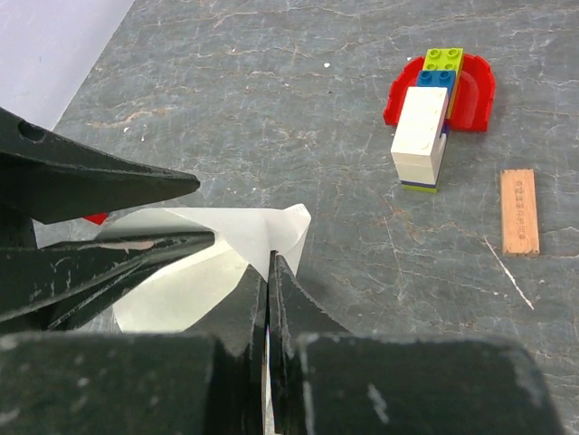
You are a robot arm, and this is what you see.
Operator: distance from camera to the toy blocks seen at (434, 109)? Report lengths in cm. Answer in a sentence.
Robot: The camera is separated from the toy blocks seen at (434, 109) by 31.7 cm.
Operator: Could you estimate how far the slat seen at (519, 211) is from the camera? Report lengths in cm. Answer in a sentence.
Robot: The slat seen at (519, 211) lies at roughly 32.3 cm from the camera.
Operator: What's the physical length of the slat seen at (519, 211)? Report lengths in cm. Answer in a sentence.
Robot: At full length, the slat seen at (519, 211) measures close to 7.4 cm.
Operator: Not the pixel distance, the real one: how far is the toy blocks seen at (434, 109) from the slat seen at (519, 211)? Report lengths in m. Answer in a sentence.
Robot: The Euclidean distance from the toy blocks seen at (434, 109) to the slat seen at (519, 211) measures 0.111 m.
